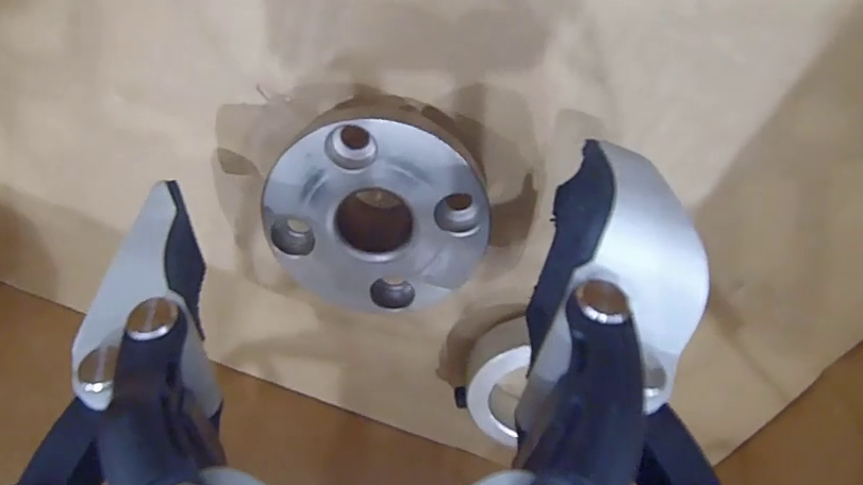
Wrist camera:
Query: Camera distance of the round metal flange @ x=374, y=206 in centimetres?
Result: Around 12.9 cm.
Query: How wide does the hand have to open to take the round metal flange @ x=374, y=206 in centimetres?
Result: Around 5.4 cm.
